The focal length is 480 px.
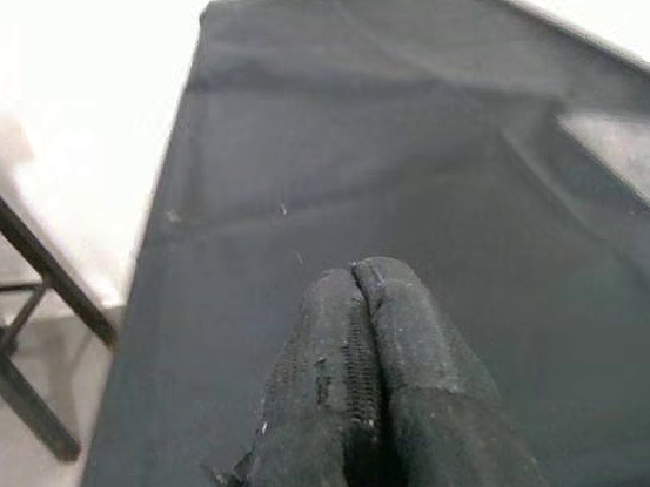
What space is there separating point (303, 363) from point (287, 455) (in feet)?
0.042

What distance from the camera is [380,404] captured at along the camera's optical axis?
63 millimetres

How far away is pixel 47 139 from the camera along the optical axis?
0.796 m

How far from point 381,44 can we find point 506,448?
0.447 meters

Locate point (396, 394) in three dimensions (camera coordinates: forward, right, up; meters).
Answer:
(0.062, 0.009, -0.020)

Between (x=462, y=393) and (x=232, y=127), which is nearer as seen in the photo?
(x=462, y=393)

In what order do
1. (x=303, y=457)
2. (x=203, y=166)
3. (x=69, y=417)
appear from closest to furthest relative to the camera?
(x=303, y=457)
(x=203, y=166)
(x=69, y=417)

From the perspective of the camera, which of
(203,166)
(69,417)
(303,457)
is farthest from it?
(69,417)

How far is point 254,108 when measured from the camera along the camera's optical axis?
0.370 m

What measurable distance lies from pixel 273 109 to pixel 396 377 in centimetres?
32.8

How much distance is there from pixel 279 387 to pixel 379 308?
0.064 ft

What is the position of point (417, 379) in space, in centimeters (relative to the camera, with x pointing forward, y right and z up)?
(6.2, 1.2, -1.8)

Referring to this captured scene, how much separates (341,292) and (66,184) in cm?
90.5

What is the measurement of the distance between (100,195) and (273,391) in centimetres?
90.9

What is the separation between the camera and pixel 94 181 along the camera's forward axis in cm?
85.6

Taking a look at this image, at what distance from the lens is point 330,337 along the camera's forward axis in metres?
0.067

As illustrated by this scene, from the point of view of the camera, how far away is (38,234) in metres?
0.886

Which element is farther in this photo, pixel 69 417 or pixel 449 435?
pixel 69 417

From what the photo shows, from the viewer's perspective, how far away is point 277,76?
16.09 inches

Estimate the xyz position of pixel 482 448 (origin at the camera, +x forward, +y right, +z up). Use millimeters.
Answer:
(55, 18, -23)

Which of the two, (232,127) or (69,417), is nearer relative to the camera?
(232,127)

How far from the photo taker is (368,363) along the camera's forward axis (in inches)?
2.59

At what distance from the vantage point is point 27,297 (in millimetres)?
964
